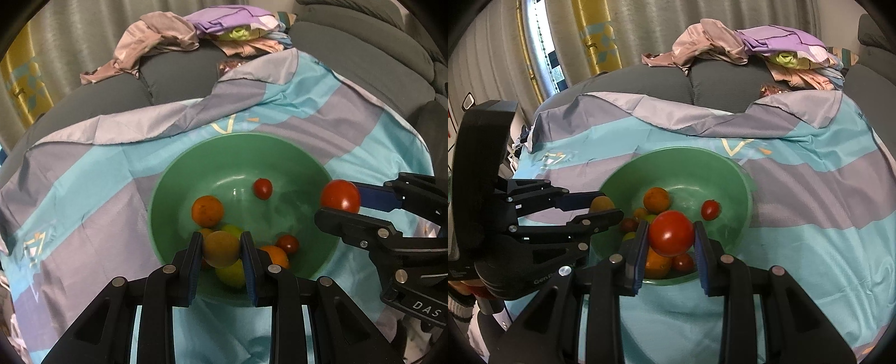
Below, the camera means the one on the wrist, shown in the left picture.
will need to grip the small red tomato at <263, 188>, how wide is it About 0.029 meters.
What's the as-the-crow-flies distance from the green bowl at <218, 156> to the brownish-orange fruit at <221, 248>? About 0.158 meters.
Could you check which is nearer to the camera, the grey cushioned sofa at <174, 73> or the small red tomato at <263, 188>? The small red tomato.
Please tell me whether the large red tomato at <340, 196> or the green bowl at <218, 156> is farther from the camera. The green bowl.
